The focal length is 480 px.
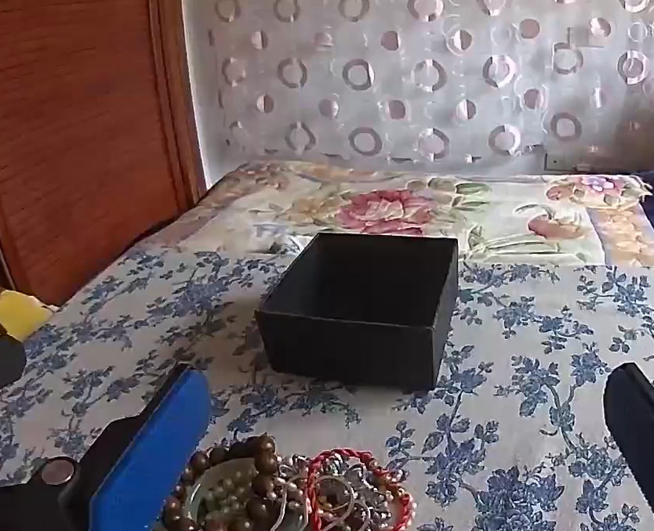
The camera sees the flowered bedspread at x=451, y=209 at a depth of 1.28 m.
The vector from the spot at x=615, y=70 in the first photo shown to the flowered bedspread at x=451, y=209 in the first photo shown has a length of 1.22 m.
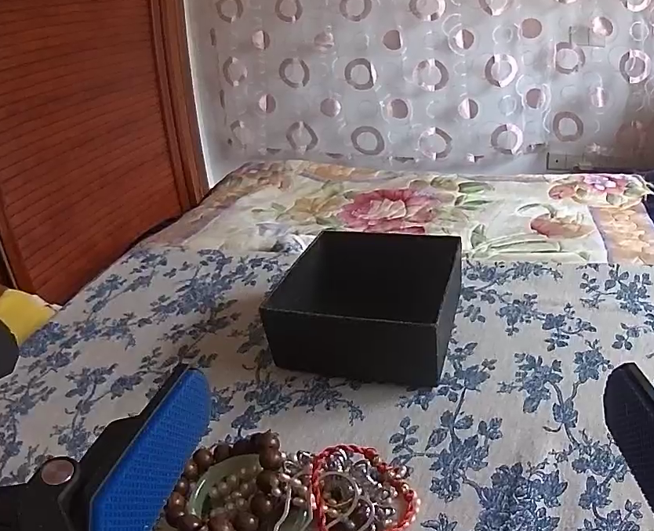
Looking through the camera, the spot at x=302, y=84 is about 2.21 m away.
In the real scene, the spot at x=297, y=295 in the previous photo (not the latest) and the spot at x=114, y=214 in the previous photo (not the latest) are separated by 1.02 m, point to point.
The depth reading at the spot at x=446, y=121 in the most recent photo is 2.10 m.
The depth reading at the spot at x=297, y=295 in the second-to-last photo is 0.40 m.
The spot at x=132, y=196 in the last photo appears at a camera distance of 1.30 m.
